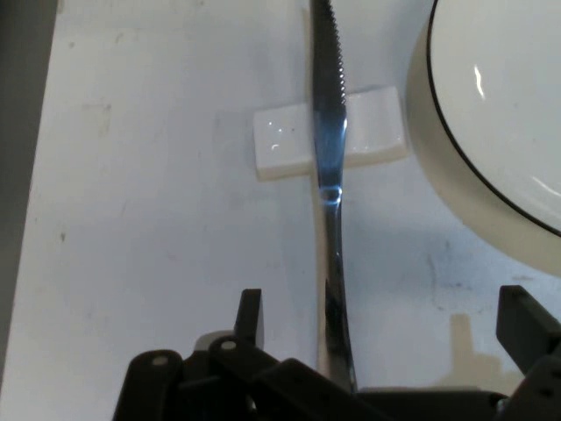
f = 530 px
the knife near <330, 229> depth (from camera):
0.260 metres.
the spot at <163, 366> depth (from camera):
0.118 metres.
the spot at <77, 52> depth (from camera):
0.326 metres.
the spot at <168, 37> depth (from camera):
0.313 metres.
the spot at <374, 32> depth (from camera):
0.282 metres.
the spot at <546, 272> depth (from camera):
0.237 metres.
